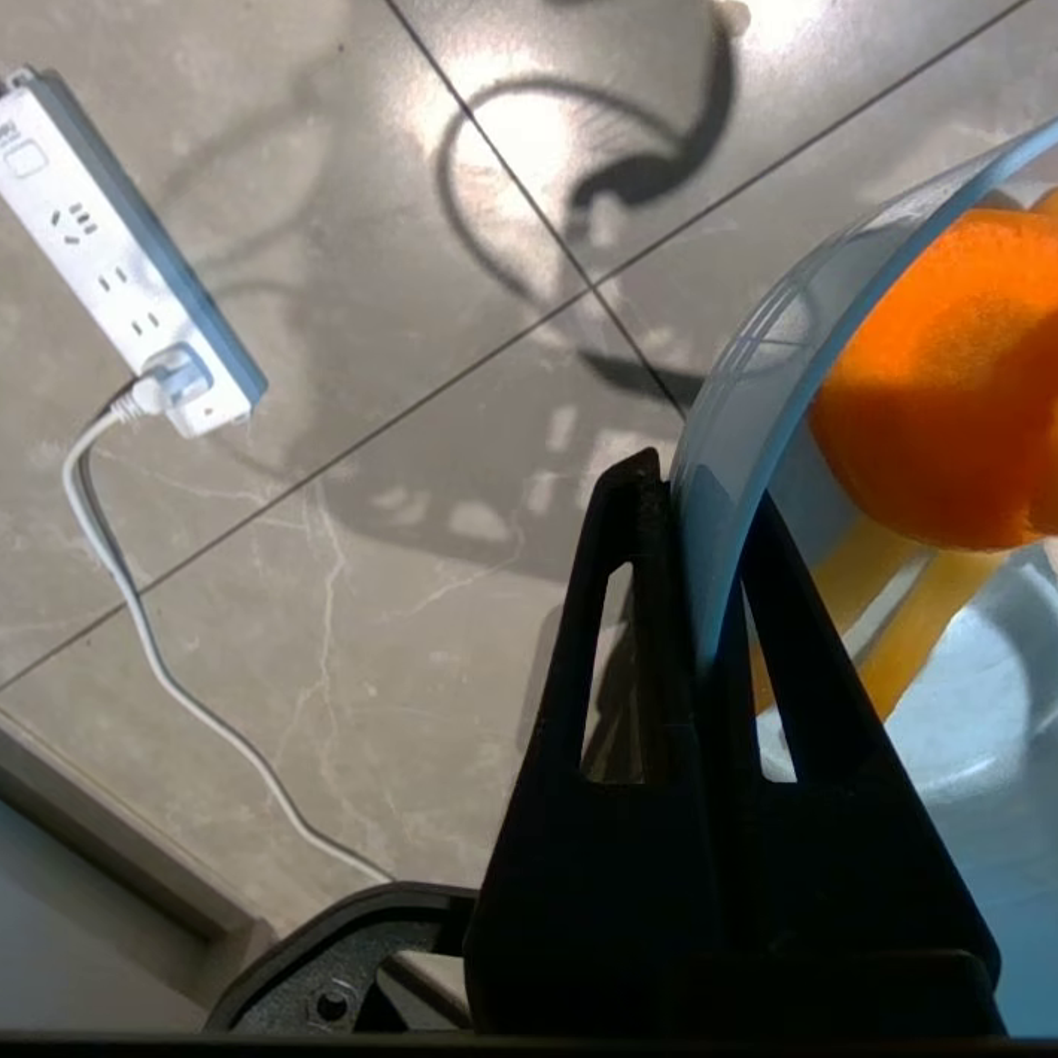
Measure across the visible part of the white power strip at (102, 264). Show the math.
Physical span ~ 6.4 cm
Opposite edges: (71, 287), (159, 222)
Apparent span = sqrt((159 - 71)**2 + (287 - 222)**2) = 109 px
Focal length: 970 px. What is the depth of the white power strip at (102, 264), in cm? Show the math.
Depth = focal length * physical span / apparent span = 970 * 6.4 / 109 = 57.0 cm
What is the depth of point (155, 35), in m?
0.528
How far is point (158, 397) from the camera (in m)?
0.576
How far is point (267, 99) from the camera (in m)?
0.545
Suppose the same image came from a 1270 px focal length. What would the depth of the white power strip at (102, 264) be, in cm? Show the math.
Depth = focal length * physical span / apparent span = 1270 * 6.4 / 109 = 74.6 cm
